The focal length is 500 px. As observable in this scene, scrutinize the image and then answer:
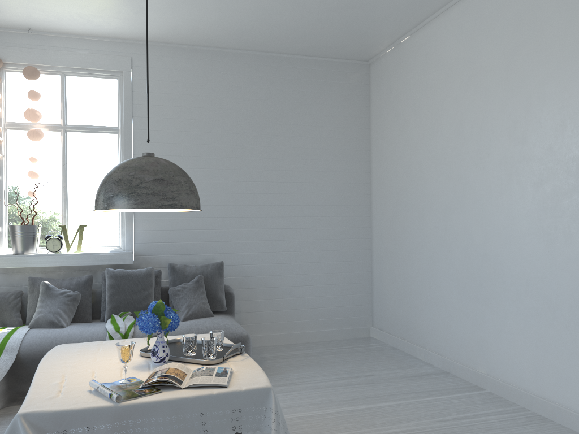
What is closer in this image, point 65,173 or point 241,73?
point 65,173

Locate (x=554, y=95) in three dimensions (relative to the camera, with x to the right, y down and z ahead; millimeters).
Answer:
(1986, -982, 3759)

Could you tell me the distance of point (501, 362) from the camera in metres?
4.34

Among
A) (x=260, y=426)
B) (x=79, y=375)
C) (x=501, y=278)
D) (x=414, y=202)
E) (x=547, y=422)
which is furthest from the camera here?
(x=414, y=202)

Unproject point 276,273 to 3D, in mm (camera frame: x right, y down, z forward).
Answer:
(-168, 605, 6352)

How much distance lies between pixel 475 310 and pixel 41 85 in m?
5.20

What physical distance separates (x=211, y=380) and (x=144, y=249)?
371 cm

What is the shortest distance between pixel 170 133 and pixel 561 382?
185 inches

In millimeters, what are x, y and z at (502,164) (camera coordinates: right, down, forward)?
(1827, -527, 4302)

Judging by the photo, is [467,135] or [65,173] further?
[65,173]

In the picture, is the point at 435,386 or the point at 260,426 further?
the point at 435,386

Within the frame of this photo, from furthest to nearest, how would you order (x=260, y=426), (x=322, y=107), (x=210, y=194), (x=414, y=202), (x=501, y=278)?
(x=322, y=107) > (x=210, y=194) > (x=414, y=202) > (x=501, y=278) > (x=260, y=426)

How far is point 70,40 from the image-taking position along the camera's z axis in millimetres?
5664

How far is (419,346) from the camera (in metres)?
5.60

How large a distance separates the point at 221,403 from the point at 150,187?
3.72 feet

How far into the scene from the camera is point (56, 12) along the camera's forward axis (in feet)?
16.6

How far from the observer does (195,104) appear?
6067 mm

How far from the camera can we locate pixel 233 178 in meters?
6.20

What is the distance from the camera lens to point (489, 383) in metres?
4.46

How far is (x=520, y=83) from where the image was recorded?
13.4 ft

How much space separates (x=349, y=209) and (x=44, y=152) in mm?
3743

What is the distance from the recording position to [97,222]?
5.81m

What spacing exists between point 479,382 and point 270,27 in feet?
13.8
